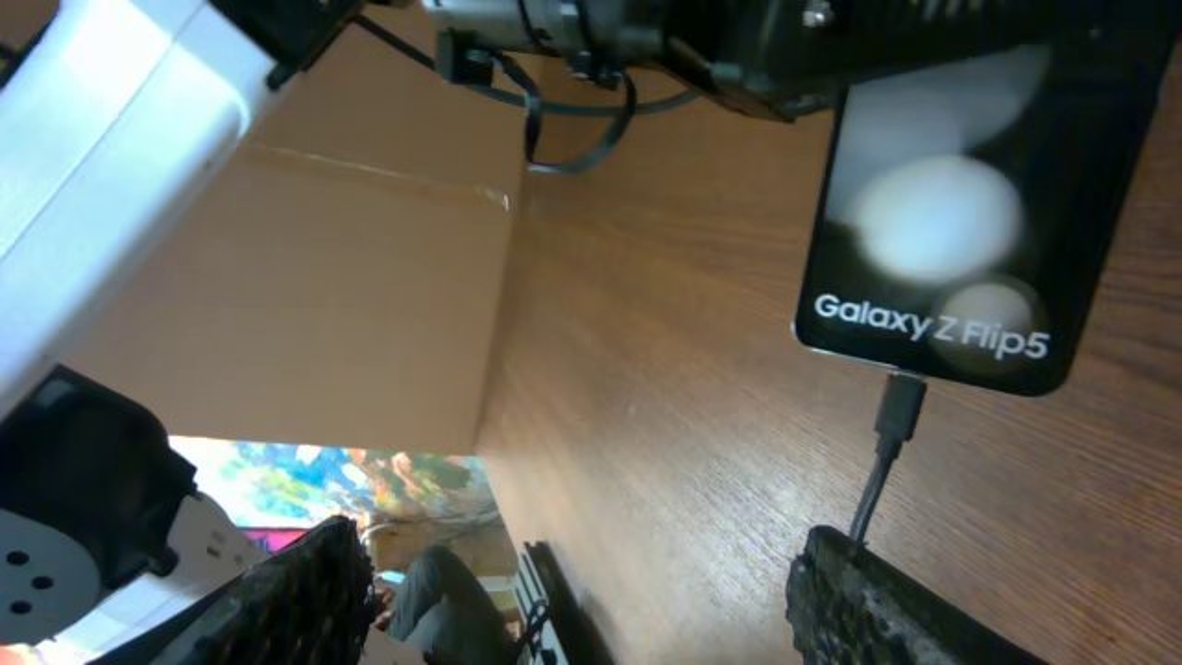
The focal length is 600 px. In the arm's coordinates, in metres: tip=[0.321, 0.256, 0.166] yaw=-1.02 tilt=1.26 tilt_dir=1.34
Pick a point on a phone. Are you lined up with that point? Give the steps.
Phone: at (987, 146)
Going straight down, the gripper lands at: (1180, 540)
Error right in the image ≈ 0.012 m, ignoring height (the point only appears left of the landing spot because of the viewpoint)
Error up in the image ≈ 0.098 m
Image right, in the arm's axes = (cos(yaw), sin(yaw)) = (cos(-1.02), sin(-1.02)) = (0.523, -0.852)
Image up, in the arm's axes = (-sin(yaw), cos(yaw)) = (0.852, 0.523)
Move = error right × image right + error up × image up = 0.012 × (0.523, -0.852) + 0.098 × (0.852, 0.523) = (0.090, 0.041) m
Target = tip + move = (0.321, 0.256) + (0.090, 0.041) = (0.411, 0.297) m
Distance to move = √(0.090² + 0.041²) = 0.099 m
Lined up (within 0.02 m)? 0.099 ≥ 0.02, so no
